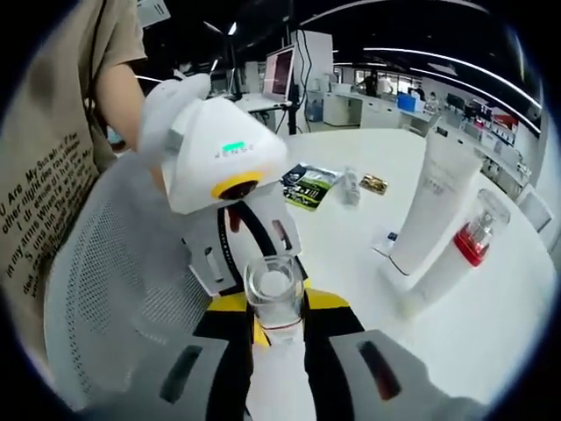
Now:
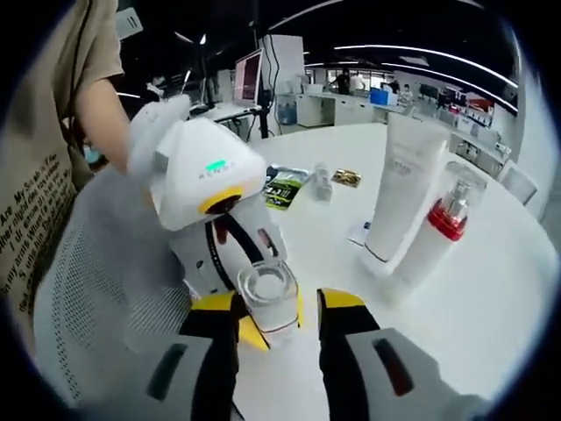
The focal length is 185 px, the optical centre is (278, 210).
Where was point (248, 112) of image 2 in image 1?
[278, 107]
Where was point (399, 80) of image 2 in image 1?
[426, 87]
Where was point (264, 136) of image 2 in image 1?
[292, 132]
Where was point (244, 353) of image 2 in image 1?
[256, 354]
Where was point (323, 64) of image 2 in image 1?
[351, 64]
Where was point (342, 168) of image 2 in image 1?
[369, 174]
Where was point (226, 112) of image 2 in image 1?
[254, 105]
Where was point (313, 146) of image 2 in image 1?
[341, 147]
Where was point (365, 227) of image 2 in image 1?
[390, 238]
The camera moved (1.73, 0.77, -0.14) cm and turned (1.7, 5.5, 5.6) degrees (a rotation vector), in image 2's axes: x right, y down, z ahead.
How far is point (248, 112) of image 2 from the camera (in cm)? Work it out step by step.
In image 1: (278, 107)
Lens distortion: too large to triangulate
Depth ≈ 61.6 cm
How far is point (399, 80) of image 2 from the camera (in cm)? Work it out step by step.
In image 1: (426, 87)
Lens distortion: too large to triangulate
Depth ≈ 320.0 cm
